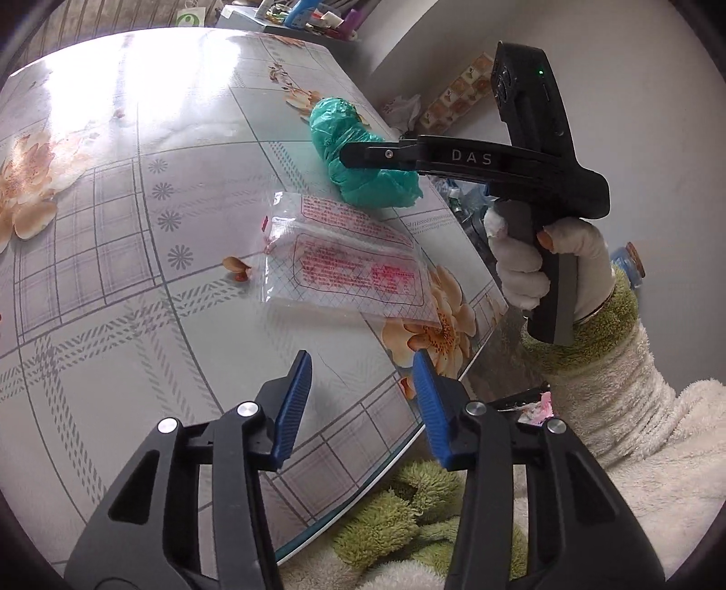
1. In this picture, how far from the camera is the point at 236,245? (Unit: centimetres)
14.7 cm
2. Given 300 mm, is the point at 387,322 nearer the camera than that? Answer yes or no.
yes
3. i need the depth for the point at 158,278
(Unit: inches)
4.4 in
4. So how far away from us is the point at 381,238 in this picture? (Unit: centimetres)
21.9 cm
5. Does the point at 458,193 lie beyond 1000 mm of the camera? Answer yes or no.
yes
